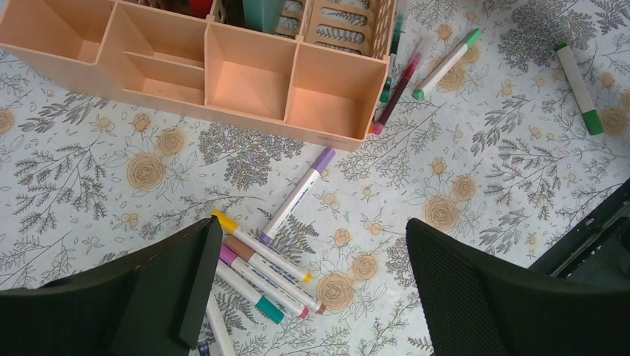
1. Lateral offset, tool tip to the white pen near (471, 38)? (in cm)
19.1 centimeters right to line up with the white pen near (471, 38).
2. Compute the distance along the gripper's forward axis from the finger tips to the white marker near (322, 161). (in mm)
Around 158 millimeters to go.
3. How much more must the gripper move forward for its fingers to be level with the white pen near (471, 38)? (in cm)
Approximately 30.0 centimeters.
